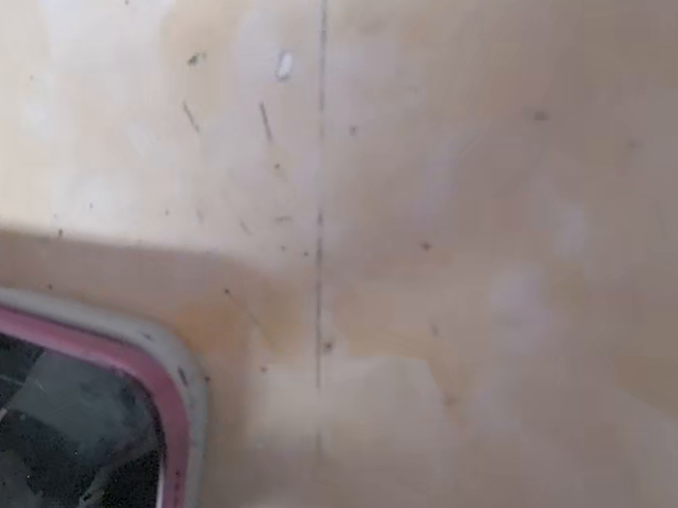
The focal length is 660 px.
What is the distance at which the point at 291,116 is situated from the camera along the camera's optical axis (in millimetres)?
103

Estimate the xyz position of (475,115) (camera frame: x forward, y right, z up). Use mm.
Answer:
(99, 17, 18)

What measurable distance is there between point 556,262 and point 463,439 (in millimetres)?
27

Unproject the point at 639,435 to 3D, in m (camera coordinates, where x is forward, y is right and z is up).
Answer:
(0.099, 0.037, -0.022)

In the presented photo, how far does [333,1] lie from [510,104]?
0.092ft

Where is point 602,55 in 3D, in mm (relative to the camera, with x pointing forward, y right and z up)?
(95, 31, 23)

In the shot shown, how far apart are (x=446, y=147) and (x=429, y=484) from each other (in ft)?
0.15

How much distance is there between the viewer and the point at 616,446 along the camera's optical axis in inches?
3.94

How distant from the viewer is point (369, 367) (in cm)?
10.5

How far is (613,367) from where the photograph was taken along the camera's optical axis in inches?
3.90

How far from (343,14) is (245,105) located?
1.9 centimetres

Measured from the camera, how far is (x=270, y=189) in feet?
0.34

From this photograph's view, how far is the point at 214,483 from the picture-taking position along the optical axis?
0.11 meters

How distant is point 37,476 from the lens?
4.04 inches

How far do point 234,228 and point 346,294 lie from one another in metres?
0.02

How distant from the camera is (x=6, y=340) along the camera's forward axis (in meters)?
0.10

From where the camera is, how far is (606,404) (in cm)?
10.0

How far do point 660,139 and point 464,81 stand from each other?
0.078 feet
